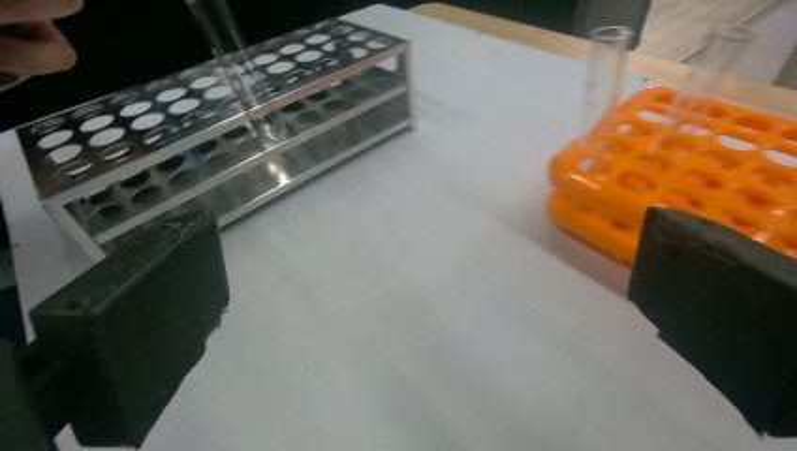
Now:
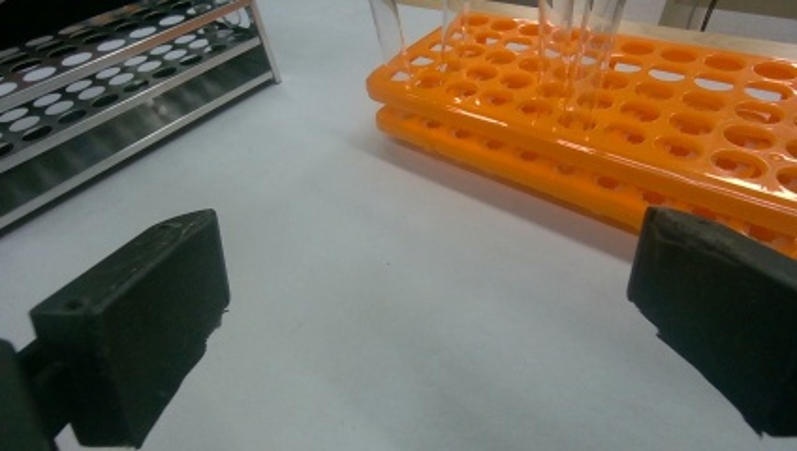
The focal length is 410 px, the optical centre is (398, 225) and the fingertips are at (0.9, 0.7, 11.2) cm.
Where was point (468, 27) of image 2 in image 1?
[655, 103]
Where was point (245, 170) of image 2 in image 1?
[387, 240]
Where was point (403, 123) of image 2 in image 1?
[580, 215]
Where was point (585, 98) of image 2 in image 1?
out of view
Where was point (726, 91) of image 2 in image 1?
out of view
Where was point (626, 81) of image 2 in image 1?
out of view
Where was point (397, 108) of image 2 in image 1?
[571, 195]
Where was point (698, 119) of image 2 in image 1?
out of view
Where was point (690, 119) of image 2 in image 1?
out of view
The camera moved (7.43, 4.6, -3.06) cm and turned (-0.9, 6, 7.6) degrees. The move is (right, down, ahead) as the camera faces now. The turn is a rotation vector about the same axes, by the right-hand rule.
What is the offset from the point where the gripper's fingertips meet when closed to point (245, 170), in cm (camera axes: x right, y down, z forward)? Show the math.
Match in image 1: (387, 240)
Lens distortion: small
Corrected for the turn = (387, 240) rotated by (0.9, -6, -7.6) degrees = (346, 238)
Shift in x = 346 − 245 = 101 px
Pixels from centre = 346 − 398 = -52 px
Depth = (focal length × move right − pixels from centre × move ahead) / shift = (410 × 7.43 − (-52) × (-3.06)) / 101 = (3046.3 − 159.12) / 101 = 2887.18 / 101 = 28.6 cm
Right of the camera = (x − centre x) × depth / focal length = (245 − 398) × 28.6 / 410 = -10.7 cm
Down from the camera = (y − centre y) × depth / focal length = (170 − 225) × 28.6 / 410 = -3.8 cm
Offset = (right, down, depth) − fingertips = (-10.7, -3.8, 28.6) − (0.9, 0.7, 11.2) = (-11.6, -4.5, 17.4) cm
Between the fingers? no
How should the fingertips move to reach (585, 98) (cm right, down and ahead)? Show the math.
Match in image 1: out of view, so can't triangulate
Estimated depth ≈ 20.6 cm
Right of the camera = (x − centre x) × depth / focal length = (585 − 398) × 20.6 / 410 = 9.4 cm
Down from the camera = (y − centre y) × depth / focal length = (98 − 225) × 20.6 / 410 = -6.4 cm
Offset = (right, down, depth) − fingertips = (9.4, -6.4, 20.6) − (0.9, 0.7, 11.2) = (8.5, -7.1, 9.4) cm
Between the fingers? no
